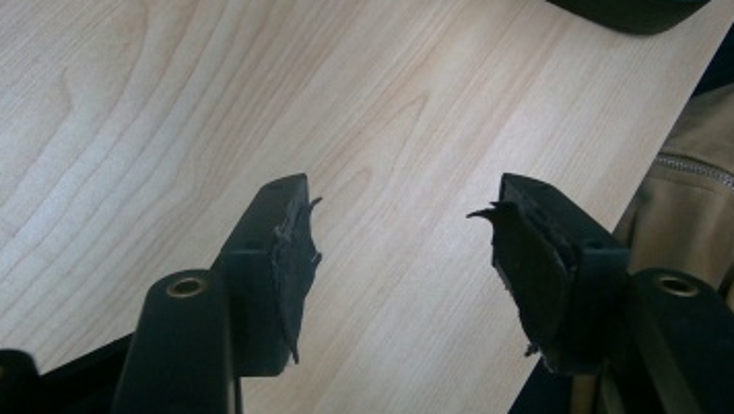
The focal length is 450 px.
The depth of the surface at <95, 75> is 198 mm.
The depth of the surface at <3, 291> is 183 mm.
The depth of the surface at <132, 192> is 196 mm.
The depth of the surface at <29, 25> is 195 mm.
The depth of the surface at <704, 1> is 227 mm.
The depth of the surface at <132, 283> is 192 mm.
